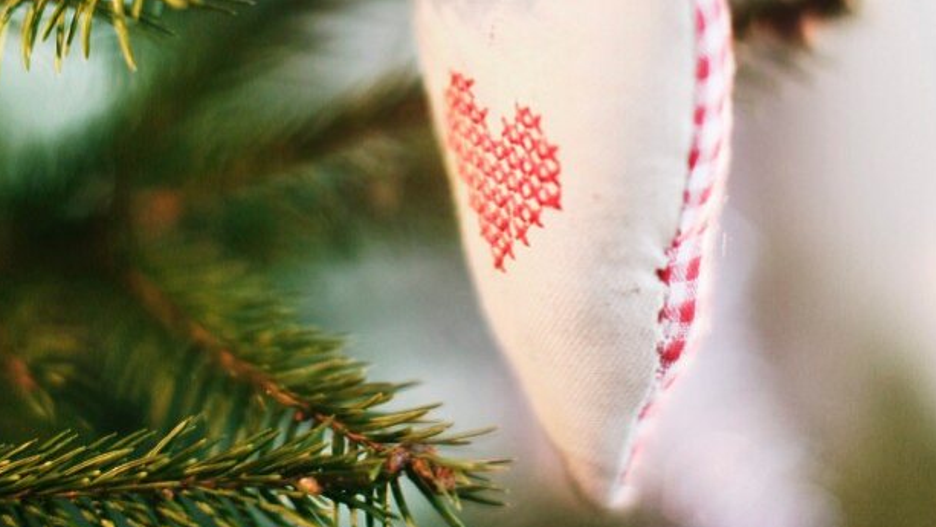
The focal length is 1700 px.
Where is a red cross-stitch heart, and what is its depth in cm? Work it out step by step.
Position in the image: (501, 168)
Edges: (460, 74), (529, 240)
Apparent span = √((529 - 460)² + (240 - 74)²) = 180 px
Actual span ≈ 2.7 cm
Distance from the camera = focal length · actual span / apparent span = 1700 · 2.7 / 180 = 25.5 cm
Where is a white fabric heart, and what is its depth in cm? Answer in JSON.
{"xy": [574, 142], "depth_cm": 23.8}
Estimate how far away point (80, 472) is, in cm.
20.3
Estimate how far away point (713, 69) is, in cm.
23.4
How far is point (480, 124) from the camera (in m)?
0.259
